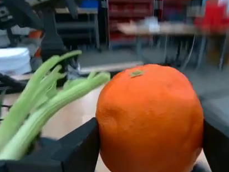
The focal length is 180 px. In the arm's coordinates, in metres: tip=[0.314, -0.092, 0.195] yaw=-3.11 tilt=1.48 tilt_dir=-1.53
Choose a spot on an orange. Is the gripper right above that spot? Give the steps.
Orange: pixel (150, 122)
Where the gripper would land: (148, 123)
Gap right in the image ≈ -0.001 m
Gap up in the image ≈ -0.022 m
Image right, in the arm's axes = (cos(yaw), sin(yaw)) = (cos(-3.11), sin(-3.11)) = (-1.000, -0.032)
Image up, in the arm's axes = (-sin(yaw), cos(yaw)) = (0.032, -1.000)
Move = gap right × image right + gap up × image up = -0.001 × (-1.000, -0.032) + (-0.022) × (0.032, -1.000) = (0.000, 0.022) m
Goal = tip + move = (0.314, -0.092) + (0.000, 0.022) = (0.314, -0.070) m
Length of the move = √(0.000² + 0.022²) = 0.022 m
Lined up (within 0.02 m)? 0.022 ≥ 0.02, so no
